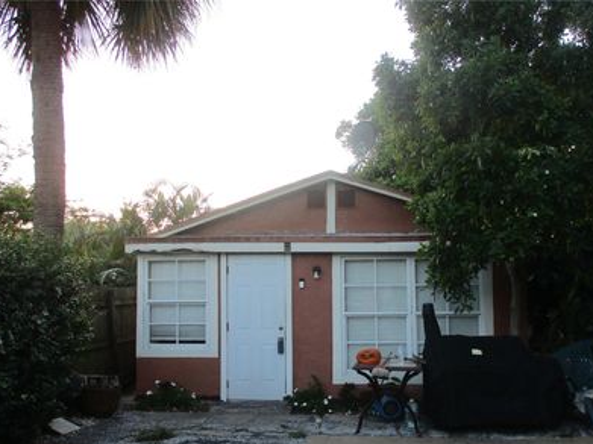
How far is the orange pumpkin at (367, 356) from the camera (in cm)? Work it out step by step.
Edges: (355, 357), (382, 357)
Physical size ≈ 32.2 cm
Size in pixels = 382 - 355 = 27 px
Focal length ≈ 600 px
Distance = focal length · physical size / size in pixels = 600 · 32.2 / 27 = 715.6 cm
